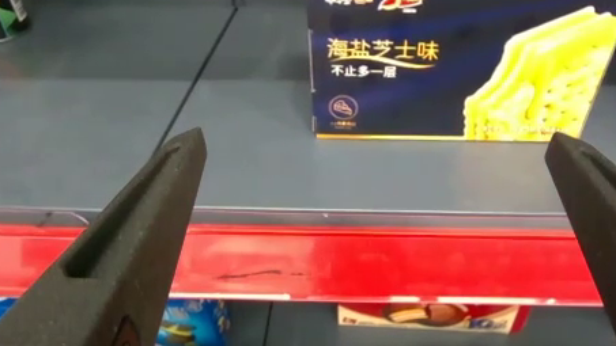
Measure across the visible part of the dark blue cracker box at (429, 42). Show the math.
True size: about 15.8 cm
Endpoints: (310, 41), (615, 45)
Apparent size = sqrt((615 - 310)^2 + (45 - 41)^2) = 305 px
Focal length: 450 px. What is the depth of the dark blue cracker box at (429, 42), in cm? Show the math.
Depth = focal length * true size / apparent size = 450 * 15.8 / 305 = 23.3 cm
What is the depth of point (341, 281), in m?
0.23
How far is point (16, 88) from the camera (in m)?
0.33
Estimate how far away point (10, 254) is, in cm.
23.5
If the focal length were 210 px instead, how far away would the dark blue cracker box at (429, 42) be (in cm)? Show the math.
Depth = focal length * true size / apparent size = 210 * 15.8 / 305 = 10.9 cm
